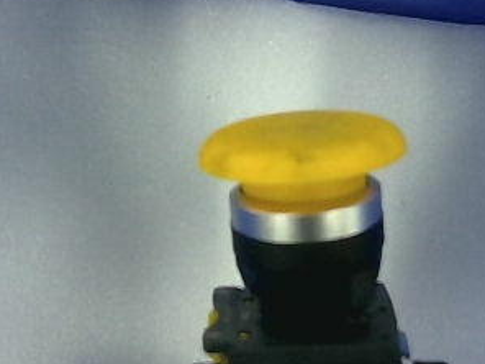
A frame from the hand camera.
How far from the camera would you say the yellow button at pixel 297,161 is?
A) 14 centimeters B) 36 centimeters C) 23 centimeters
A) 14 centimeters
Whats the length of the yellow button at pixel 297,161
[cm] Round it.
4 centimeters.
